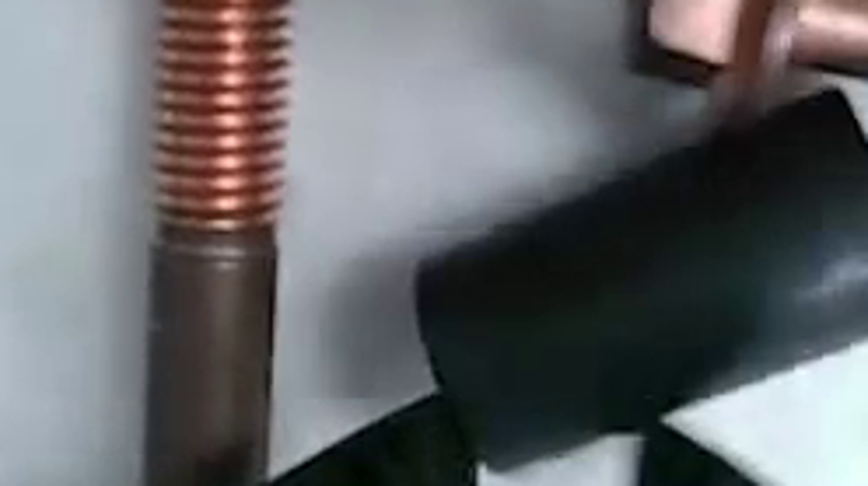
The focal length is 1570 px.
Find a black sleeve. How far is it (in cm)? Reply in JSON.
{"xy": [677, 274], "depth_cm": 11.6}
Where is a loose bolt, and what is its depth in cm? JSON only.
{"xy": [218, 145], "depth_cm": 11.6}
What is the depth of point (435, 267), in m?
0.124
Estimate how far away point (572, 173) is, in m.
0.126
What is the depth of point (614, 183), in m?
0.121
